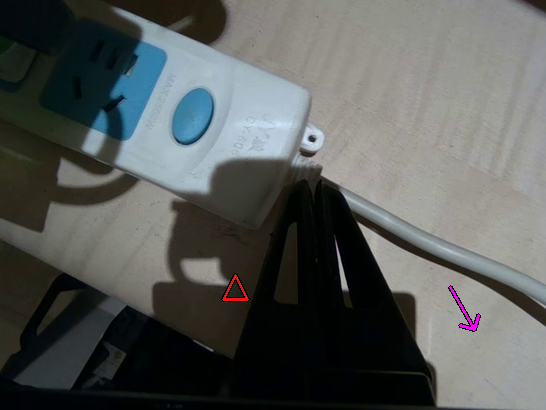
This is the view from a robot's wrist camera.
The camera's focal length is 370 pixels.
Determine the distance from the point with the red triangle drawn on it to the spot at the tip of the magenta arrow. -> 4.3 inches.
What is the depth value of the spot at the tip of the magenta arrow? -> 6.3 inches.
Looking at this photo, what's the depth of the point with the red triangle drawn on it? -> 6.4 inches.
